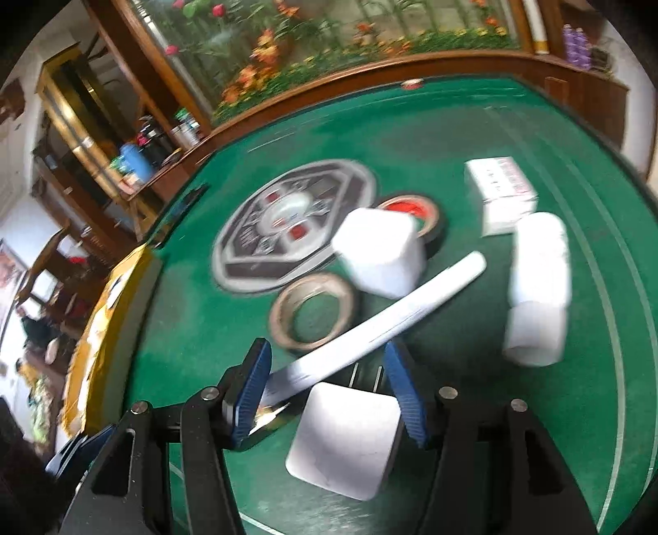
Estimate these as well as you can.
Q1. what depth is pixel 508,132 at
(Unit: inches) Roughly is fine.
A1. 8

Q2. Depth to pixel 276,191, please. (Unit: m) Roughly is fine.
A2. 0.30

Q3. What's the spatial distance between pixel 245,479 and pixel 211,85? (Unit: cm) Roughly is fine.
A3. 163

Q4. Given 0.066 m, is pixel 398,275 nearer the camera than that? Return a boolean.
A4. false

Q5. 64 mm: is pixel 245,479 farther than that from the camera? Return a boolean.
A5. true

